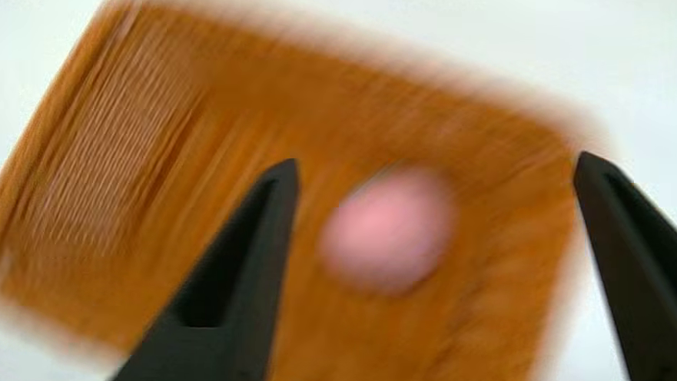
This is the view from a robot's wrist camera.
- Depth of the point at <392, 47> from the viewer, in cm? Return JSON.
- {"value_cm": 40.5}
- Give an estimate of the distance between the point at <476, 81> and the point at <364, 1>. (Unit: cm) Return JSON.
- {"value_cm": 11.5}
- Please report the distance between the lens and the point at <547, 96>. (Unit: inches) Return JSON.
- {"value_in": 15.6}
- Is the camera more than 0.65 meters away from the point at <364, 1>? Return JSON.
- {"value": false}
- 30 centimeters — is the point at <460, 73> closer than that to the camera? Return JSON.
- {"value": false}
